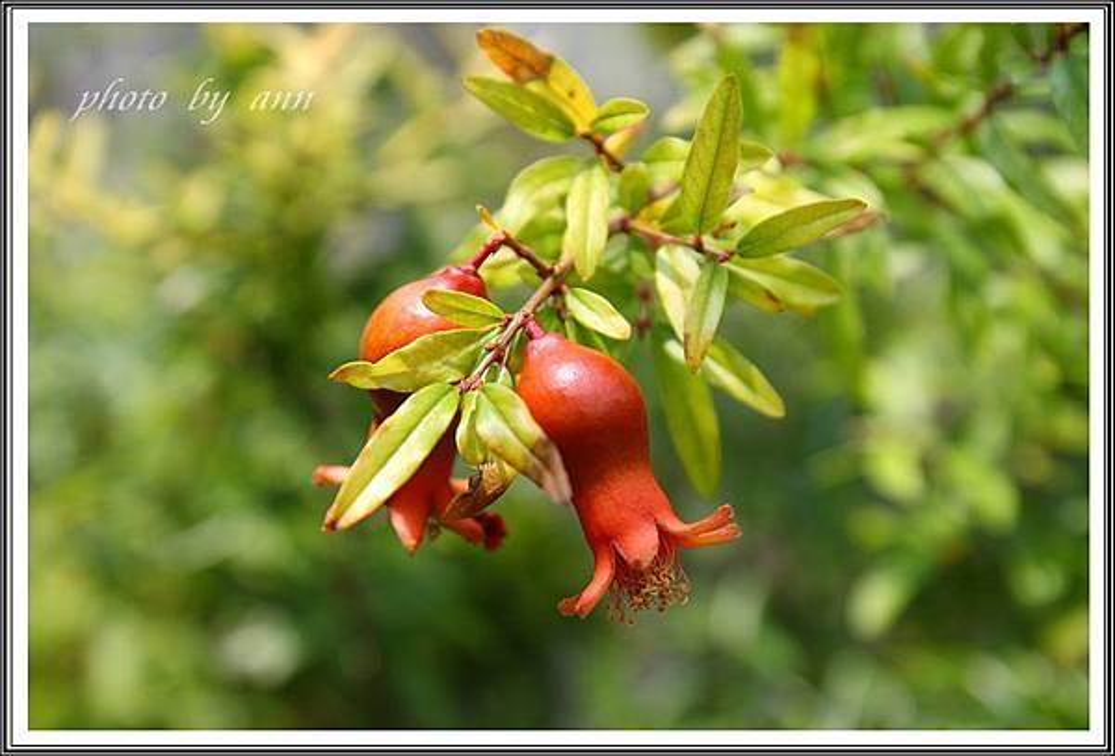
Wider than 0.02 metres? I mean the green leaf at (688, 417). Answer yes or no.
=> No
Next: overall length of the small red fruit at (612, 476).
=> I'd say 0.05 metres.
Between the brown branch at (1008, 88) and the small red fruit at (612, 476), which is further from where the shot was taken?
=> The brown branch is deeper.
